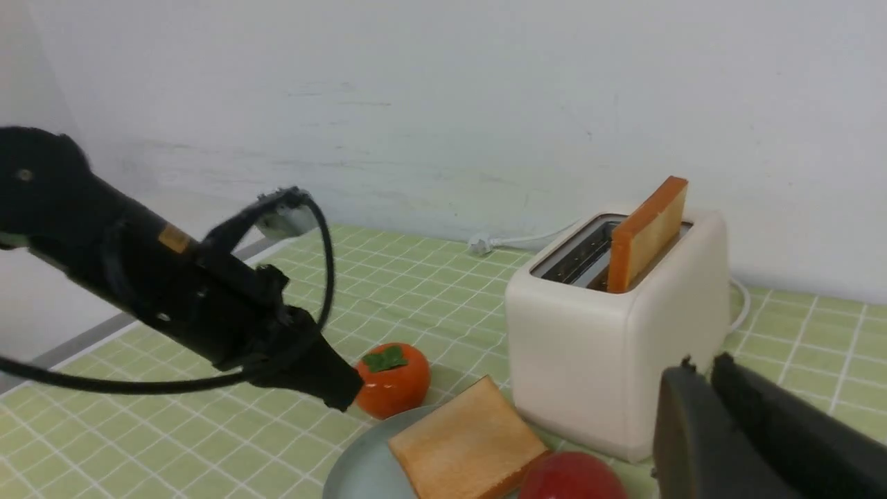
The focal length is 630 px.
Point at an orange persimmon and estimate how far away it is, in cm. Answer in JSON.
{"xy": [393, 377], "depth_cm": 62.5}
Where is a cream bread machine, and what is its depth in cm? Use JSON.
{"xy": [589, 346], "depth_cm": 49.8}
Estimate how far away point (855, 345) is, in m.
0.675
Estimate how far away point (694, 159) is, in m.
0.790
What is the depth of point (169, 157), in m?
1.628
